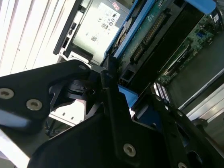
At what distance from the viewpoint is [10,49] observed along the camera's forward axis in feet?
1.732

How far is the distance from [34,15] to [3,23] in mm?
108

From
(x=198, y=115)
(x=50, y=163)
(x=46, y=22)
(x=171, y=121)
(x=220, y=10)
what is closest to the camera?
(x=50, y=163)

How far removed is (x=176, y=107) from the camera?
42.0cm

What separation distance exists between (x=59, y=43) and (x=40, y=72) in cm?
25.8

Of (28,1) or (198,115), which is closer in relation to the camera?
(28,1)

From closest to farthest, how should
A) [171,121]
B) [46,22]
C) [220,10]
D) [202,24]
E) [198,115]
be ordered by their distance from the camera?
[171,121] → [220,10] → [202,24] → [46,22] → [198,115]

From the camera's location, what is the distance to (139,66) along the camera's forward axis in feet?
0.411

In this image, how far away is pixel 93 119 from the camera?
82mm

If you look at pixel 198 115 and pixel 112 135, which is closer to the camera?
pixel 112 135

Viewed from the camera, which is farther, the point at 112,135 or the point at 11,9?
the point at 11,9

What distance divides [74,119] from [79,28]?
476 millimetres

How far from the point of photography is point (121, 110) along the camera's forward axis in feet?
0.284

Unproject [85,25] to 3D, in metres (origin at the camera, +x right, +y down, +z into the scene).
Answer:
(-0.052, -0.117, 0.316)

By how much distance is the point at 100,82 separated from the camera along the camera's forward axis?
0.115m

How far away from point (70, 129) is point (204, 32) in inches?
19.53

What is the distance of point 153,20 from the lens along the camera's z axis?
11.4 centimetres

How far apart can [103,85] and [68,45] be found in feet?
0.843

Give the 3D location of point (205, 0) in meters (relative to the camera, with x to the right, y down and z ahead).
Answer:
(0.057, -0.051, 0.094)

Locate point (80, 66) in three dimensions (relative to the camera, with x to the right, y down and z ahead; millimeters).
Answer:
(-22, -12, 112)

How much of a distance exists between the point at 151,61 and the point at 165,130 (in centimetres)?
5.3

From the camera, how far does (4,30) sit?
49.3 centimetres

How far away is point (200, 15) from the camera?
0.102 metres
